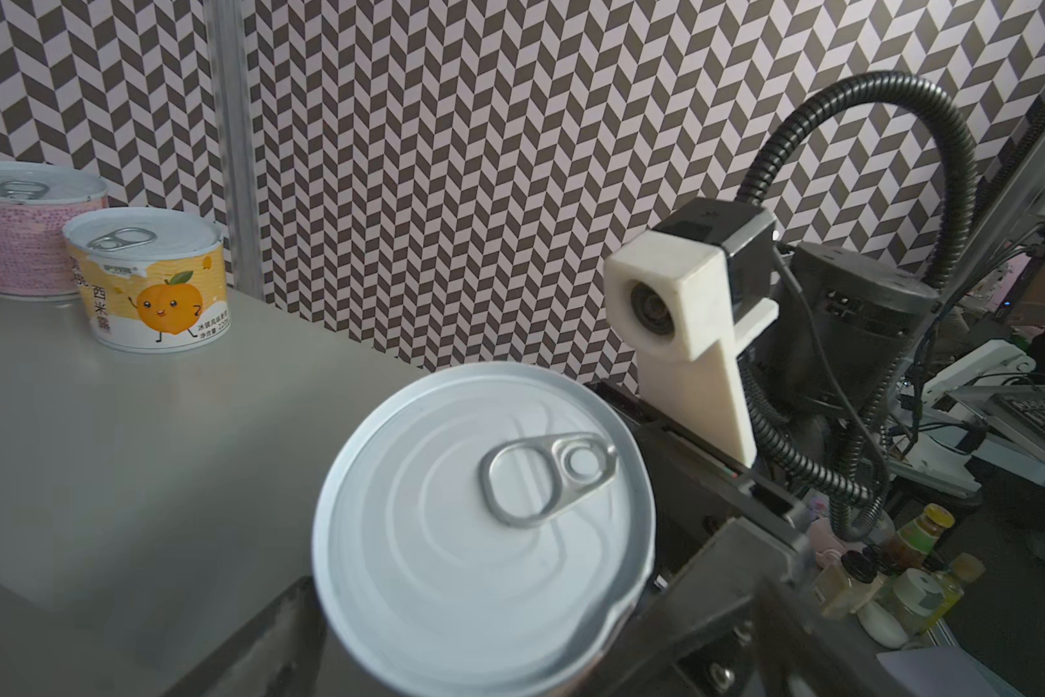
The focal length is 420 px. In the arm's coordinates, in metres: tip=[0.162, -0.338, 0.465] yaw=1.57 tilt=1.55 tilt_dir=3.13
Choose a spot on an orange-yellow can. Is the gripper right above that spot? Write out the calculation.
Orange-yellow can: at (144, 254)
Going straight down, the gripper lands at: (528, 601)
Offset right in the picture ≈ -0.219 m
Offset up in the picture ≈ 0.186 m
Picture right, in the arm's axes = (cos(yaw), sin(yaw)) = (cos(1.57), sin(1.57)) = (0.001, 1.000)
Picture up, in the arm's axes = (-sin(yaw), cos(yaw)) = (-1.000, 0.001)
Move = offset right × picture right + offset up × picture up = -0.219 × (0.001, 1.000) + 0.186 × (-1.000, 0.001) = (-0.186, -0.219) m
Goal = tip + move = (0.162, -0.338) + (-0.186, -0.219) = (-0.024, -0.557) m
Length of the move = √((-0.186)² + (-0.219)²) = 0.287 m
Lined up (within 0.02 m)? 0.287 ≥ 0.02, so no
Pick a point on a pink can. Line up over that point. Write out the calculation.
Pink can: at (45, 190)
Going straight down, the gripper lands at: (528, 601)
Offset right in the picture ≈ -0.310 m
Offset up in the picture ≈ 0.234 m
Picture right, in the arm's axes = (cos(yaw), sin(yaw)) = (cos(1.57), sin(1.57)) = (0.001, 1.000)
Picture up, in the arm's axes = (-sin(yaw), cos(yaw)) = (-1.000, 0.001)
Move = offset right × picture right + offset up × picture up = -0.310 × (0.001, 1.000) + 0.234 × (-1.000, 0.001) = (-0.234, -0.310) m
Goal = tip + move = (0.162, -0.338) + (-0.234, -0.310) = (-0.072, -0.648) m
Length of the move = √((-0.234)² + (-0.310)²) = 0.388 m
Already lined up (within 0.02 m)? 0.388 ≥ 0.02, so no
